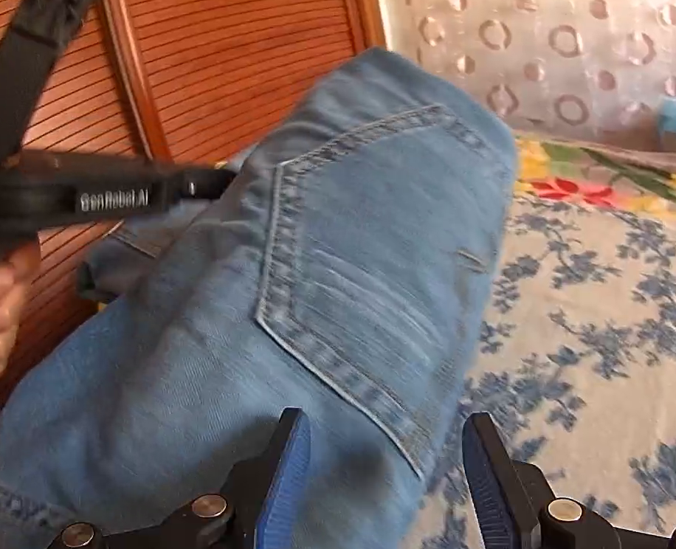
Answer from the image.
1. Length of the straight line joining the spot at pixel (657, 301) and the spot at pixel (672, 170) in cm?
102.1 cm
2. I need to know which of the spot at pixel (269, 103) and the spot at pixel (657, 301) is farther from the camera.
The spot at pixel (269, 103)
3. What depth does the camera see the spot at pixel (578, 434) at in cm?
17.2 cm
